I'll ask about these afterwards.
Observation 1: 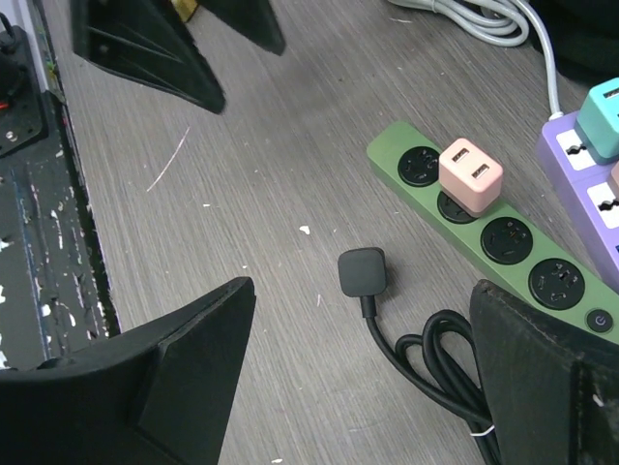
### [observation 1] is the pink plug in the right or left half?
Right

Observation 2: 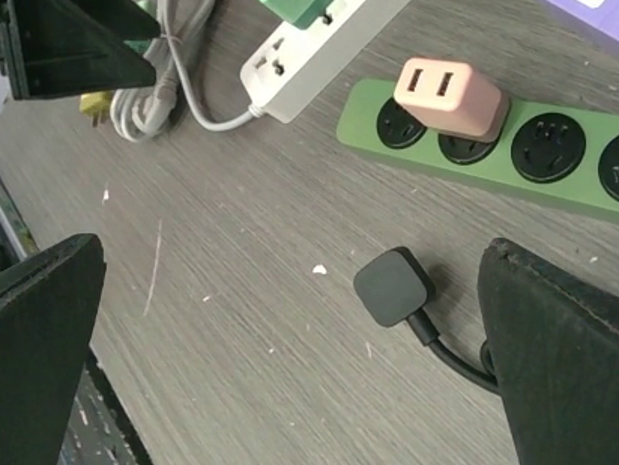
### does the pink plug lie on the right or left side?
Right

